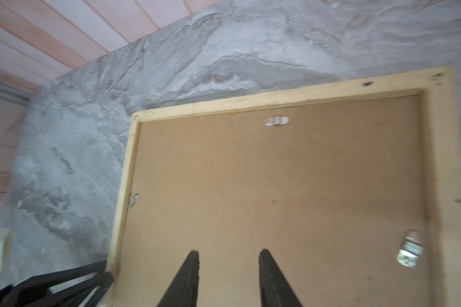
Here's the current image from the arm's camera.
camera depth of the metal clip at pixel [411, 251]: 13.0cm
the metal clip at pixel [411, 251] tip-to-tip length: 2.4cm
